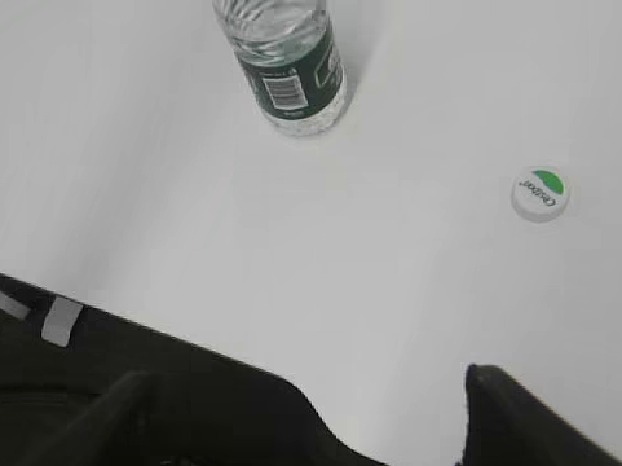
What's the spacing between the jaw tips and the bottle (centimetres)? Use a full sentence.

Measured at the fingertips, my distance to the bottle is 26.0 centimetres.

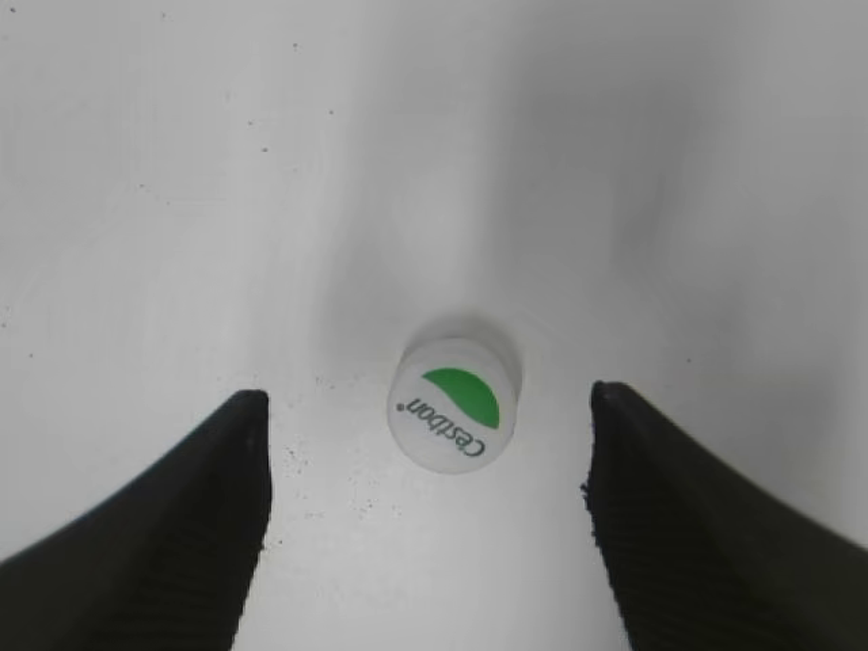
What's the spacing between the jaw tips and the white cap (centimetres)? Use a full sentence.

Measured at the fingertips, my distance to the white cap is 3.0 centimetres.

